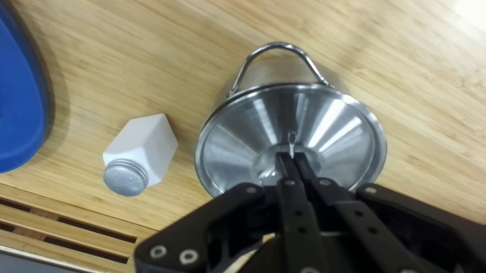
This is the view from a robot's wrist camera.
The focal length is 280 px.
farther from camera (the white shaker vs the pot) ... The white shaker.
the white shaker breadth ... 49mm.
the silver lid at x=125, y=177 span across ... 30mm.
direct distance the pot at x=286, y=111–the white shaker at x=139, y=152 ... 110mm.
